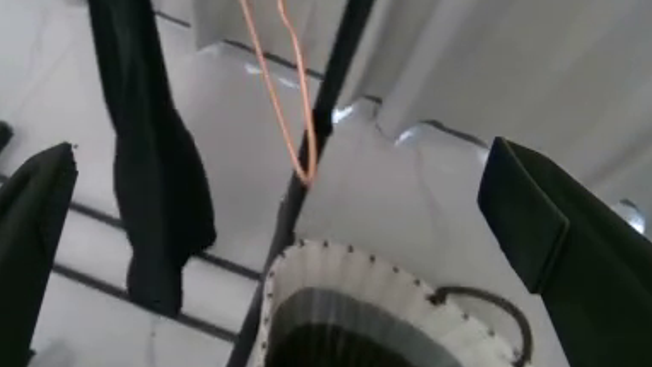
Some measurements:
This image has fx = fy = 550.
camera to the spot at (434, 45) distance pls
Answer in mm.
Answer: 1165
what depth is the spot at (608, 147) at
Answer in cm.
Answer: 132.4
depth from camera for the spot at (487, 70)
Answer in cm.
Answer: 126.7
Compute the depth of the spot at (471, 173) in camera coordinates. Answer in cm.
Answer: 146.1
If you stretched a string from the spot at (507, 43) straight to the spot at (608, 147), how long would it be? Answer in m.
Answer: 0.354
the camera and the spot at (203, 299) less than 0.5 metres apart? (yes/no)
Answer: no
